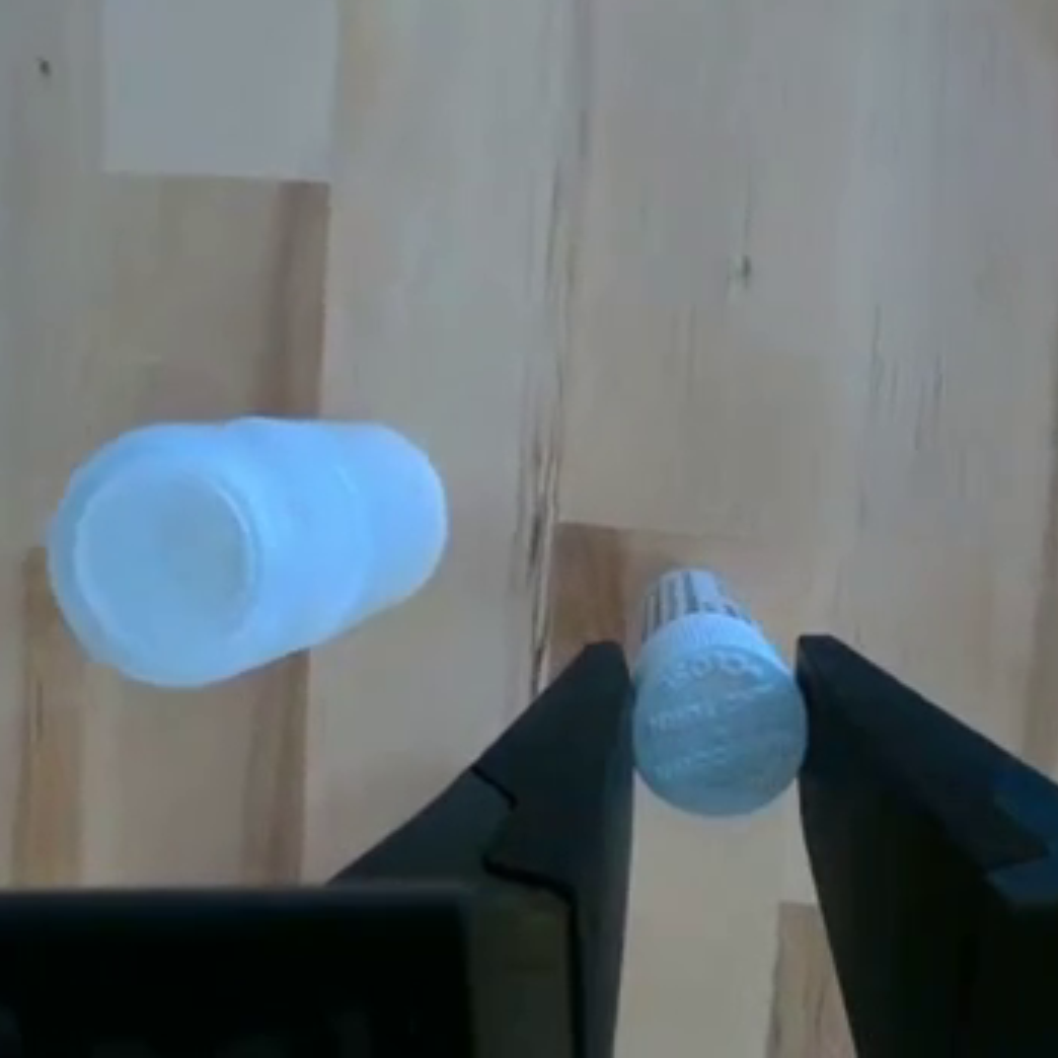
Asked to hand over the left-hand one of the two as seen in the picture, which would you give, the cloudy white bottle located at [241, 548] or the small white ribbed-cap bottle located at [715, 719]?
the cloudy white bottle
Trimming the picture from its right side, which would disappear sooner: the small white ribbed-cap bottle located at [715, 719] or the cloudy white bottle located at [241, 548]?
the small white ribbed-cap bottle
